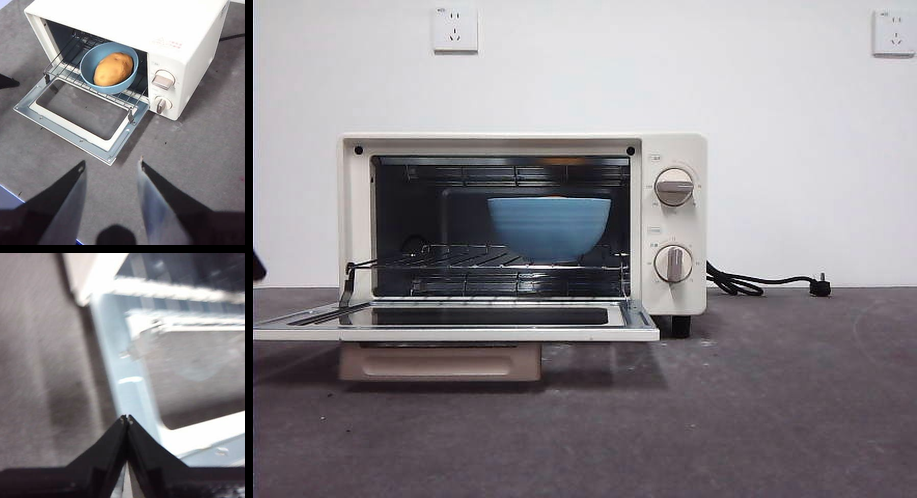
- hand lateral shift for the potato located at (113, 69): 0.3 centimetres to the right.
